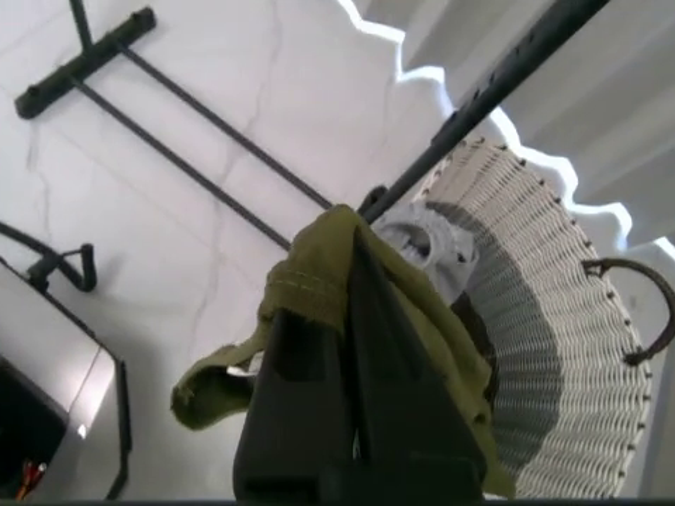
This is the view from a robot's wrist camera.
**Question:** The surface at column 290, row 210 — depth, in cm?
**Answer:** About 105.8 centimeters.

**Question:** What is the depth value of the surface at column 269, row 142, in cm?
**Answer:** About 109.9 centimeters.

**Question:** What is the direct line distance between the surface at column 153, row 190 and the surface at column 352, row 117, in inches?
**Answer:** About 21.5 inches.

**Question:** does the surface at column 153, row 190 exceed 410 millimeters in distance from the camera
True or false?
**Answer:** True.

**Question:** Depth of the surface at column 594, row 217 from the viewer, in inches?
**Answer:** About 53.3 inches.

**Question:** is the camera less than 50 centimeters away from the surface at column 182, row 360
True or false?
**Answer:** False.

